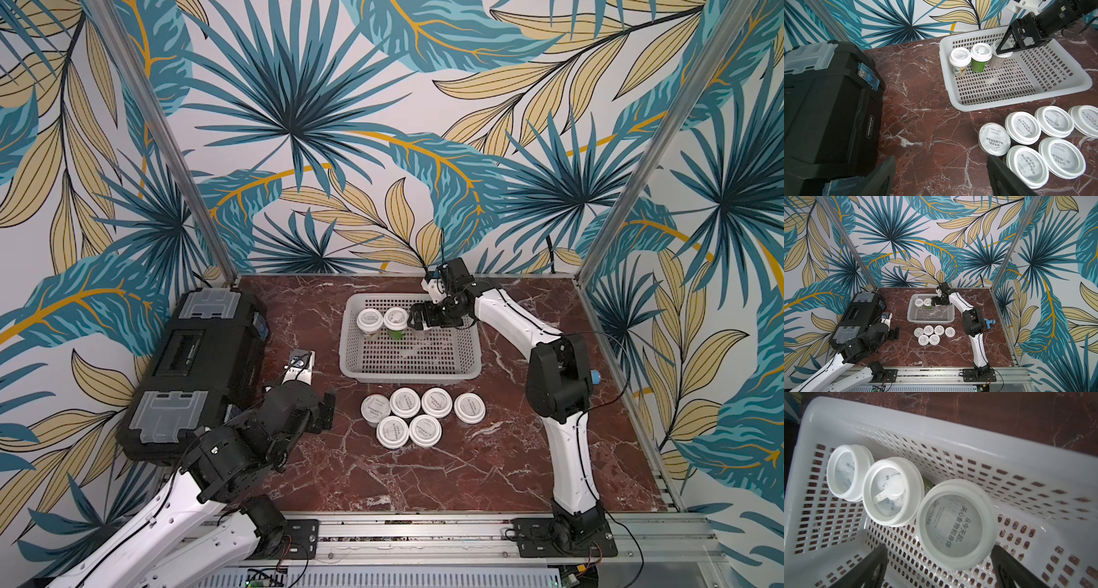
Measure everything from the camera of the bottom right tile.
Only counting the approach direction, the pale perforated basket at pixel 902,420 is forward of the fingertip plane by 34mm.
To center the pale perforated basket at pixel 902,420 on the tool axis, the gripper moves 28mm to the left and 93mm up.
